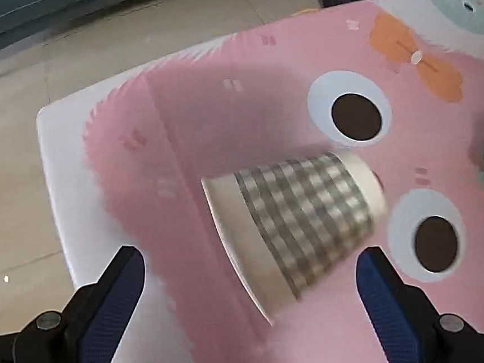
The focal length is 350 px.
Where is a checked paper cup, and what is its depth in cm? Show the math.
Location: (298, 222)
Endpoints: (227, 256), (377, 177)
Apparent span = √((377 − 227)² + (256 − 177)²) = 170 px
Actual span ≈ 8.7 cm
Distance = focal length × actual span ÷ apparent span = 350 × 8.7 ÷ 170 = 17.9 cm
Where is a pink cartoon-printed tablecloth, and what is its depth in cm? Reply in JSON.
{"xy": [192, 132], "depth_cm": 24.0}
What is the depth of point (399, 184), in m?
0.231
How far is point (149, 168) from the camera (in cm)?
22.8
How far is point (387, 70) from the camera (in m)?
0.272
